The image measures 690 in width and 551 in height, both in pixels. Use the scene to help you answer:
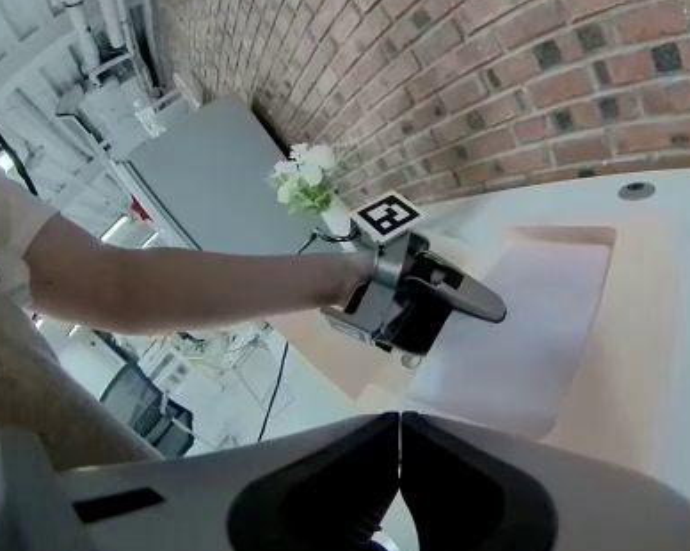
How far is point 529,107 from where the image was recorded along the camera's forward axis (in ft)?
1.226

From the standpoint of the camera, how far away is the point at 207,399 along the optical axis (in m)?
2.868

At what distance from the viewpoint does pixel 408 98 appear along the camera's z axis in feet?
1.854

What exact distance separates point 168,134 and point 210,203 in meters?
0.321

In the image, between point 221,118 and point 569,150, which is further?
point 221,118

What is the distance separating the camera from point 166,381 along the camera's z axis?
319.0 centimetres

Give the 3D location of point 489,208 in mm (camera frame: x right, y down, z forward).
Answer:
(301, -146, 506)

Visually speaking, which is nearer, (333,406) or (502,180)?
(333,406)

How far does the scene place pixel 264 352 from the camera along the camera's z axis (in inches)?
101.47

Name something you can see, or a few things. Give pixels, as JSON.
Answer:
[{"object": "sheet", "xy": [536, 317]}]

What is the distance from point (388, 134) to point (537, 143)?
0.405 metres

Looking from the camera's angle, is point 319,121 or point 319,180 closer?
point 319,180

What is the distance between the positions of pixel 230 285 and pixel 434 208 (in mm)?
618

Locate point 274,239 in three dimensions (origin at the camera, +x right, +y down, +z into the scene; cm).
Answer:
(-28.8, -14.8, 110.8)

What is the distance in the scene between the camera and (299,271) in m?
0.273

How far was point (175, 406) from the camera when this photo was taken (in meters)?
1.691

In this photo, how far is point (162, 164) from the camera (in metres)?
0.906

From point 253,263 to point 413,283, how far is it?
0.161 meters
